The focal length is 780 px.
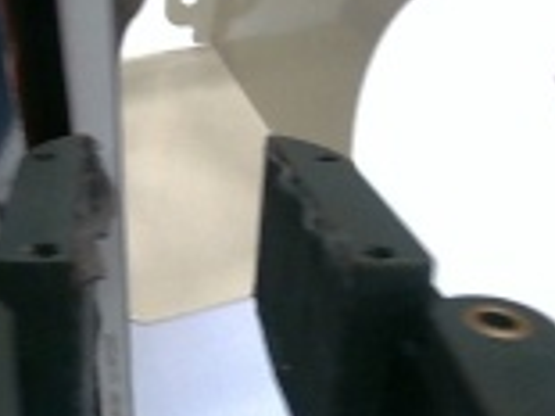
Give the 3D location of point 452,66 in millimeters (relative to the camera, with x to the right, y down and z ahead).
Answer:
(76, -64, 372)

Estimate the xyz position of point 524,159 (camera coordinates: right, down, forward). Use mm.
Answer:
(96, -19, 333)

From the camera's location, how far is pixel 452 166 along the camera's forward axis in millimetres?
323

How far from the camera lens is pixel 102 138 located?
0.358ft

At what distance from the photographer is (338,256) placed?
0.271ft

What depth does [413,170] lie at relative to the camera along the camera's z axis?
0.318 meters

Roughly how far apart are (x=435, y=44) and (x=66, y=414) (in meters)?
0.331

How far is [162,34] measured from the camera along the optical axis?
354 millimetres

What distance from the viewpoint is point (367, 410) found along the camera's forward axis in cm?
8.6

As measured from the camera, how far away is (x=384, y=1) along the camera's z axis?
0.231m

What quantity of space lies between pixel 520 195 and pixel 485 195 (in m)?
0.014

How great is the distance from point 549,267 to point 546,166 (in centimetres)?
5.4

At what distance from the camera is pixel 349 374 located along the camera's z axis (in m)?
0.084

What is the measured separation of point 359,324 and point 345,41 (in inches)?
7.19

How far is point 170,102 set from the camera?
1.055 feet

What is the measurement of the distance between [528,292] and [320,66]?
0.104 m

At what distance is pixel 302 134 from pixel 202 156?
0.040 m

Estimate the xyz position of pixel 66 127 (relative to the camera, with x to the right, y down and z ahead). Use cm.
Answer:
(-3.1, -1.2, 10.9)
